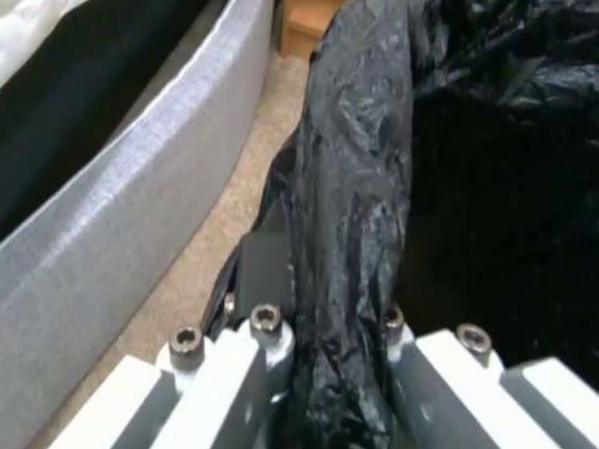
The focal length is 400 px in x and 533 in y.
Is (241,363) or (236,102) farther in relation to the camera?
(236,102)

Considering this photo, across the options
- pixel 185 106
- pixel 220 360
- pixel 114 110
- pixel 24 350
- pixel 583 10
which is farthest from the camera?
pixel 185 106

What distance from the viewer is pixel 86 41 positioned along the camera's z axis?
37.6 centimetres

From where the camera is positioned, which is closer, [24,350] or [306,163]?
[306,163]

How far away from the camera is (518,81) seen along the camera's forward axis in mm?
178

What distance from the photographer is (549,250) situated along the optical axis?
0.212 metres

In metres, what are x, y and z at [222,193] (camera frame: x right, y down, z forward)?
(-0.128, -0.039, 0.657)

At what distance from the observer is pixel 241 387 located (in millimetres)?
81

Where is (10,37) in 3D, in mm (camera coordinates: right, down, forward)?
(-212, -103, 275)

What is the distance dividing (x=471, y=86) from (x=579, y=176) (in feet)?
0.216

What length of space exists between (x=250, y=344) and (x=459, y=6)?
131 mm

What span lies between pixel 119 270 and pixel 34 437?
17.3 centimetres

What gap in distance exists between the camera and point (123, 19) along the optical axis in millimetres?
416

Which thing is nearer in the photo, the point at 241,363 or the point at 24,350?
the point at 241,363

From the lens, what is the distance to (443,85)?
0.171 metres

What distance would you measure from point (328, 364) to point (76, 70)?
0.385 m

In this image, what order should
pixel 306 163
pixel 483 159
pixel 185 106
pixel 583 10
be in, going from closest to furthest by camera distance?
pixel 306 163 < pixel 583 10 < pixel 483 159 < pixel 185 106

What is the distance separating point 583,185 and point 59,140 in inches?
16.21

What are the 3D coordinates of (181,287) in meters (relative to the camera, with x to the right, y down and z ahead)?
(-0.170, 0.069, 0.564)

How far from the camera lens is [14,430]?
15.78 inches

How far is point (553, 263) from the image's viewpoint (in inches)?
8.38

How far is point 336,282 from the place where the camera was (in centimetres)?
9.7

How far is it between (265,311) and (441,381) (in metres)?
0.041
